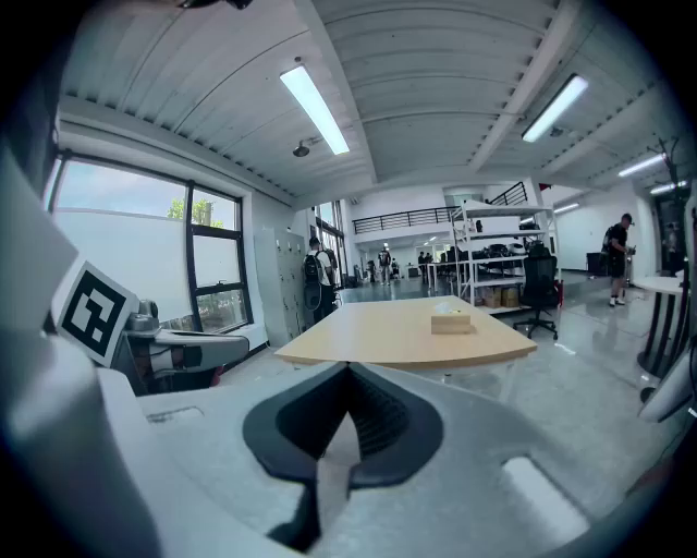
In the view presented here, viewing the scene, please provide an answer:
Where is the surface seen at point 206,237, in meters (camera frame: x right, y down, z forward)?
(-1.937, -0.564, 1.753)

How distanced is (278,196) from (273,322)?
7.287 ft

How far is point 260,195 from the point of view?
2397 millimetres

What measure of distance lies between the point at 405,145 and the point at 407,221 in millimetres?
2921

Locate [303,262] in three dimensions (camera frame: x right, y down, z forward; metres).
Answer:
(-0.837, -0.298, 2.817)

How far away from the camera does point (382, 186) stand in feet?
9.30

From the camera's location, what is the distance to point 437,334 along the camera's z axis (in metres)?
0.61

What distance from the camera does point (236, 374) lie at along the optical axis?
1.71 m

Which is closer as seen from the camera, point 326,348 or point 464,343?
point 464,343

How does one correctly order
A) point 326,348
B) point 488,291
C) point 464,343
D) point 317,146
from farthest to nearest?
point 488,291
point 317,146
point 326,348
point 464,343

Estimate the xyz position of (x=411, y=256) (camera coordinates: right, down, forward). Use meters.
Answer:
(1.989, -0.741, 5.233)

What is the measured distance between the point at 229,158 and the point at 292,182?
46.89 inches

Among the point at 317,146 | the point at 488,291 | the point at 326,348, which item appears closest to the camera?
the point at 326,348

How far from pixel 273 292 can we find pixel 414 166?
316.3 centimetres

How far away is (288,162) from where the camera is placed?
210.4 cm

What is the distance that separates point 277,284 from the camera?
219.5cm

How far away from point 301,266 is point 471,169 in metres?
3.61

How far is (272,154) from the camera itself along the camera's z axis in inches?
72.27

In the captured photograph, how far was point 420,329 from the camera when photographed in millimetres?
717

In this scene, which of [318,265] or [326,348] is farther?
[318,265]

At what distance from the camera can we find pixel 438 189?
4392mm

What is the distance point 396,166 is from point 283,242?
7.621 ft

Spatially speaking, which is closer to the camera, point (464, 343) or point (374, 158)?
point (464, 343)
